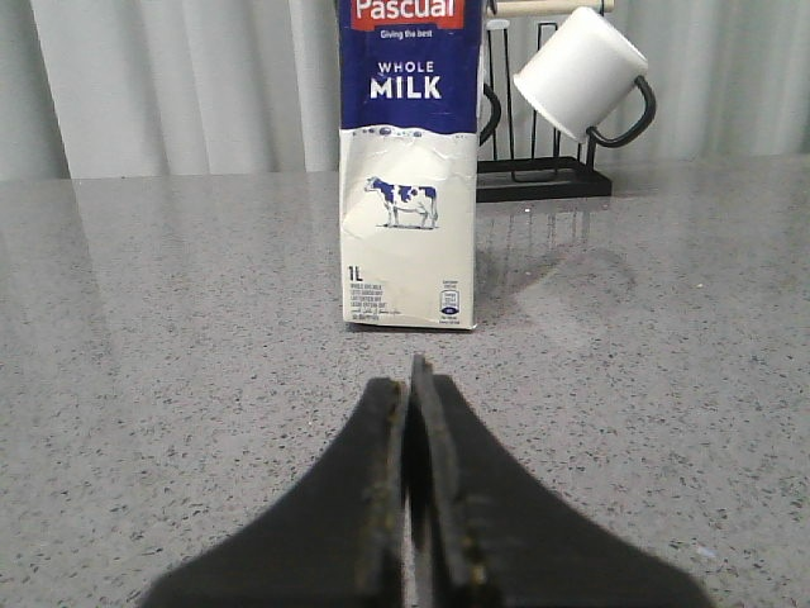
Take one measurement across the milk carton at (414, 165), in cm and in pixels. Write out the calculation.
Physical span ~ 7.1 cm
Endpoints: (338, 165), (476, 165)
Apparent span = 476 - 338 = 138 px
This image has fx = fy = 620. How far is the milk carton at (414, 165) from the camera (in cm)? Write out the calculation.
Depth = focal length * physical span / apparent span = 620 * 7.1 / 138 = 31.9 cm
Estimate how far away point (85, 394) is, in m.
0.308
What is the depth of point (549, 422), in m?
0.268
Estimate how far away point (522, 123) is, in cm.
74.6
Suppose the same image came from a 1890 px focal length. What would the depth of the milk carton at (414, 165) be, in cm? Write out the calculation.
Depth = focal length * physical span / apparent span = 1890 * 7.1 / 138 = 97.2 cm
